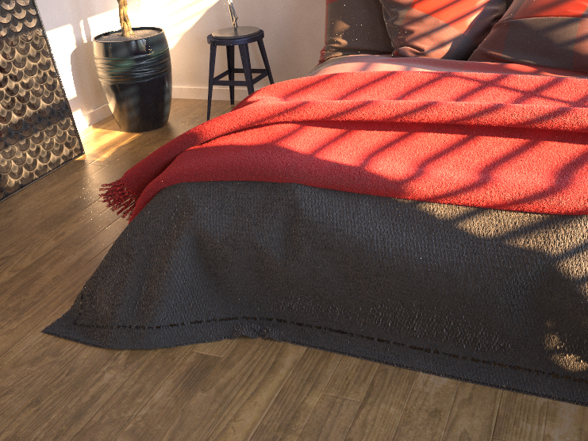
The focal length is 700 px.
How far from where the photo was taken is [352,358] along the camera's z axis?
2.06 m

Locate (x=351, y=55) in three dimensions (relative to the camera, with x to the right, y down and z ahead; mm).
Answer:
(270, -774, 3331)

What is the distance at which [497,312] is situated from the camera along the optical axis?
73.6 inches

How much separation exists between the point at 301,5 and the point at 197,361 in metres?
2.69

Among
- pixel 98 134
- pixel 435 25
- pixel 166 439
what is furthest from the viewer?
pixel 98 134

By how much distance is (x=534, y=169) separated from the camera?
6.36 ft

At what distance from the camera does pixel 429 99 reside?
2312 mm

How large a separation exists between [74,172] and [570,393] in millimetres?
2666

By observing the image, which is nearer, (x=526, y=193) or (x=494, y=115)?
(x=526, y=193)

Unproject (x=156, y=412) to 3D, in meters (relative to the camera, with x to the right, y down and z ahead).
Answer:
(-0.38, 0.53, 1.90)

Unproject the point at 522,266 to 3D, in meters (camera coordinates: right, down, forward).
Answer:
(0.58, 0.12, 1.80)

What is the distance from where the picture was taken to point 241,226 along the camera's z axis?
2.09 metres

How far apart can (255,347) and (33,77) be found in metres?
2.17

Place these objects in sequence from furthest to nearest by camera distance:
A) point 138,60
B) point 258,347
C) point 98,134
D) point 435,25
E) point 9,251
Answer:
point 98,134 > point 138,60 > point 435,25 > point 9,251 > point 258,347

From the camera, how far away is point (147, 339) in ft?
7.08

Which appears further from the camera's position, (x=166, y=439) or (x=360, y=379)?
(x=360, y=379)

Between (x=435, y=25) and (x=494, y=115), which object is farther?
(x=435, y=25)

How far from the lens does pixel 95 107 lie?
4.39 meters

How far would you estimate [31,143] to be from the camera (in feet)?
11.6

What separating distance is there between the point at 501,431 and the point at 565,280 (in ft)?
1.34

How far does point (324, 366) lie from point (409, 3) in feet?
5.83

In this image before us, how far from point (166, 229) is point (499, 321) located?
1026mm

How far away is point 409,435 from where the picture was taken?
1.77m
